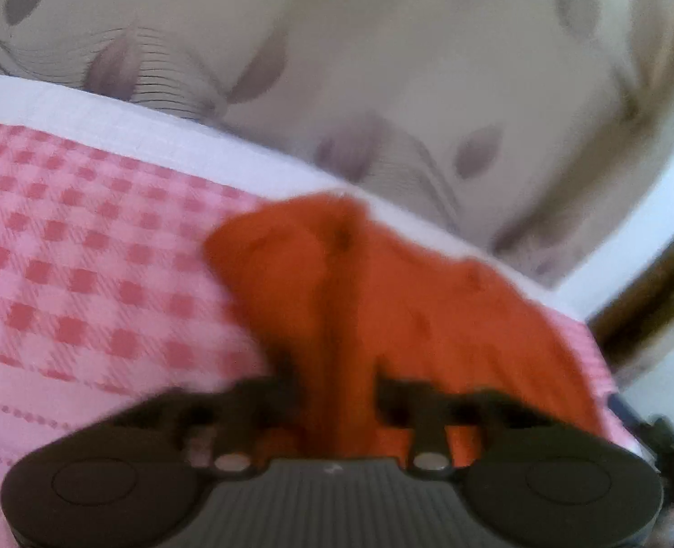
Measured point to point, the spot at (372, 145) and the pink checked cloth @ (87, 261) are twenty-three centimetres apart.
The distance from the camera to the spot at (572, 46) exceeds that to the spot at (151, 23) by five centimetres.
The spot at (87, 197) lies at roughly fourteen centimetres from the camera.
